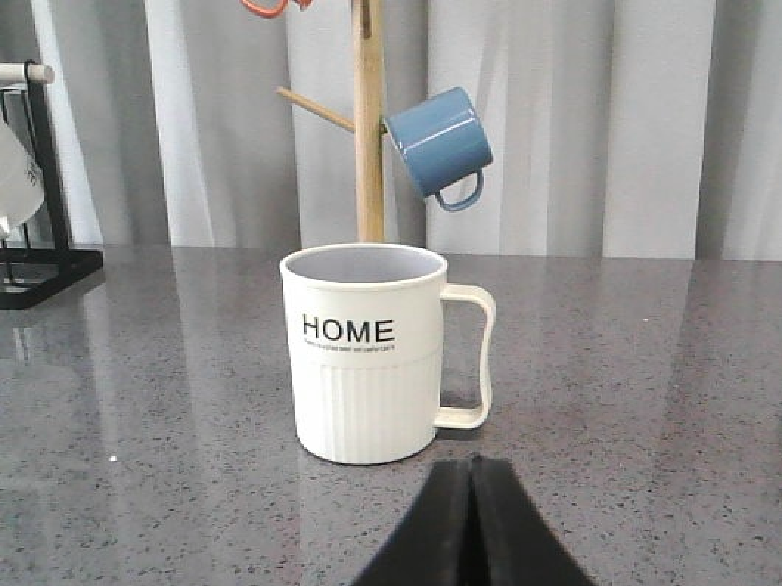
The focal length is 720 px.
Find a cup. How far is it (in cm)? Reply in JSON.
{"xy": [362, 301], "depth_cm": 33.4}
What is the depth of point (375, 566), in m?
0.08
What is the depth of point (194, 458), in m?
0.38
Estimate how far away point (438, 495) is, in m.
0.10
